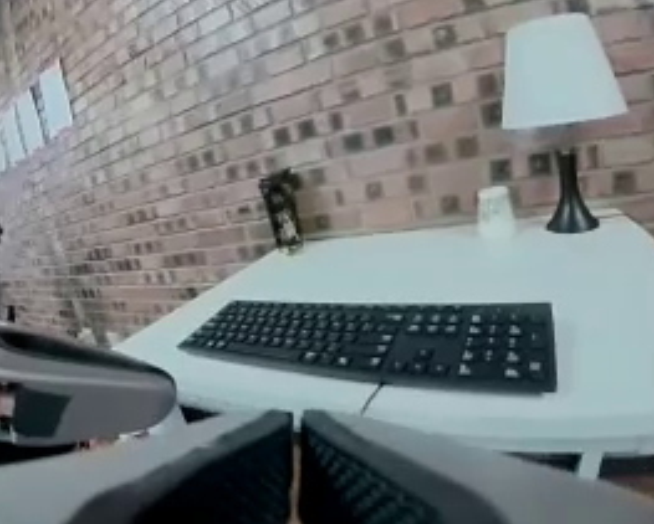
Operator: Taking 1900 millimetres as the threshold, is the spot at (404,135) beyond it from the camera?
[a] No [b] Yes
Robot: a
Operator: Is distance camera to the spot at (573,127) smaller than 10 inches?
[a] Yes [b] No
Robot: b
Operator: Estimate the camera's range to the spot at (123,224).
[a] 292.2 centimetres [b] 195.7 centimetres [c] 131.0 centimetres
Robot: c
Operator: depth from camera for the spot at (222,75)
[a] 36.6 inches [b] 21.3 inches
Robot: a
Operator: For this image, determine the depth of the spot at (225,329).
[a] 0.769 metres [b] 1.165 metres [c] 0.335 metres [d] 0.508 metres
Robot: d
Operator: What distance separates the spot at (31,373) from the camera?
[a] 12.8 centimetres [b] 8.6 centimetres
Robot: a
